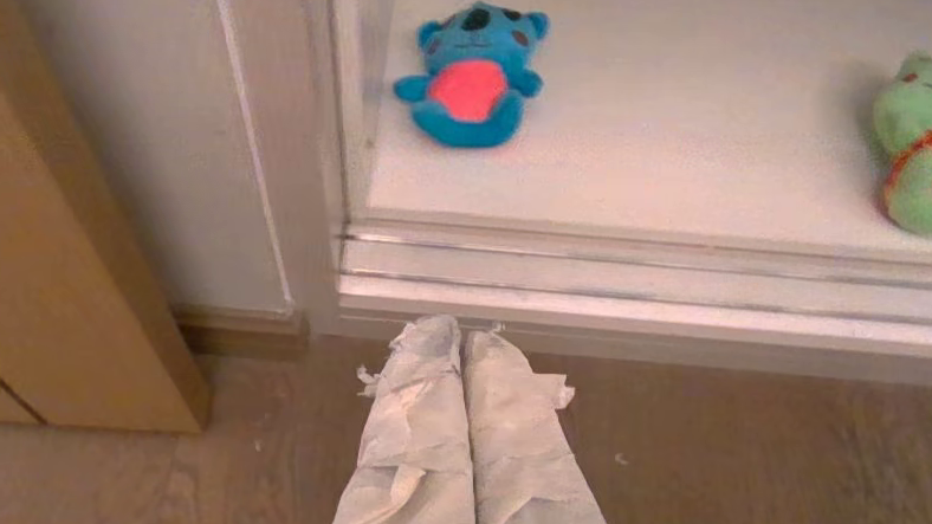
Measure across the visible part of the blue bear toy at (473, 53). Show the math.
Actual size ≈ 15.1 cm
Edges: (457, 145), (483, 2)
Apparent size = √((483 − 457)² + (145 − 2)²) = 145 px
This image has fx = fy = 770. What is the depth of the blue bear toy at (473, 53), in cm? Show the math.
Depth = focal length × actual size / apparent size = 770 × 15.1 / 145 = 80.2 cm
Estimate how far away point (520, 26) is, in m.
0.77
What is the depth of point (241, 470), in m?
0.73
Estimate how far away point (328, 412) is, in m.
0.76
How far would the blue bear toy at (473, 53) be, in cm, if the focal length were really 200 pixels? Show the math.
Depth = focal length × actual size / apparent size = 200 × 15.1 / 145 = 20.8 cm
